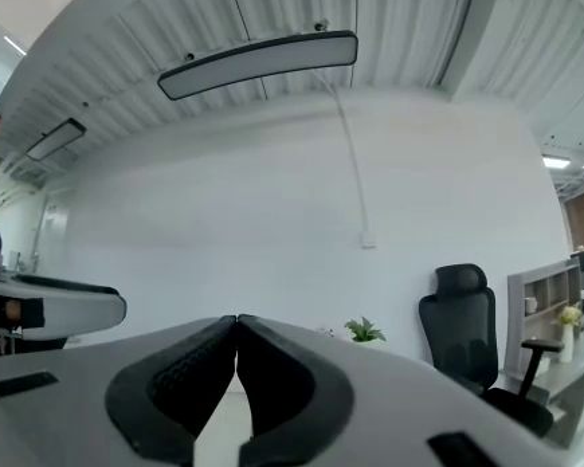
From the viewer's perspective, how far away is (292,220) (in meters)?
1.200

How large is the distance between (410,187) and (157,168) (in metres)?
1.863

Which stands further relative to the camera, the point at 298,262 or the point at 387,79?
the point at 387,79

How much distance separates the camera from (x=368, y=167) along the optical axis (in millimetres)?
1243

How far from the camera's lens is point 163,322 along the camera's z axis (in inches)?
43.06

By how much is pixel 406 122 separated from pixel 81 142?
3.211 meters

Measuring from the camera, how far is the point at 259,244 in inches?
46.37

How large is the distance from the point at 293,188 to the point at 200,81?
0.850m

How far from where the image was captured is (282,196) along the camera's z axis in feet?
4.051

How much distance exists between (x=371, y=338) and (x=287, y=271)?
0.531 m

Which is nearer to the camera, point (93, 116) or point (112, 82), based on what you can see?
point (112, 82)

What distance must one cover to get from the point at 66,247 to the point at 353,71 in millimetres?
3141

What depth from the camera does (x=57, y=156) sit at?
132.3cm

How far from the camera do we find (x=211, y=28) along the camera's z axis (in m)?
0.793

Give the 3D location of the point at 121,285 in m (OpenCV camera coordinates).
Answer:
(-1.246, 0.434, 1.156)

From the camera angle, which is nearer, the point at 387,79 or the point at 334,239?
the point at 334,239

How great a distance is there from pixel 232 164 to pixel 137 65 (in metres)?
1.049

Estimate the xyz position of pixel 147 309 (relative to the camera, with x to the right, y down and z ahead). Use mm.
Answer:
(-956, 556, 1116)

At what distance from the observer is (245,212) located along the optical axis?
1.228 metres

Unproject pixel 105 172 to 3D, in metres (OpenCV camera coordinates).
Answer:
(-1.868, -0.601, 1.419)

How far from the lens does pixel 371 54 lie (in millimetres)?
1133
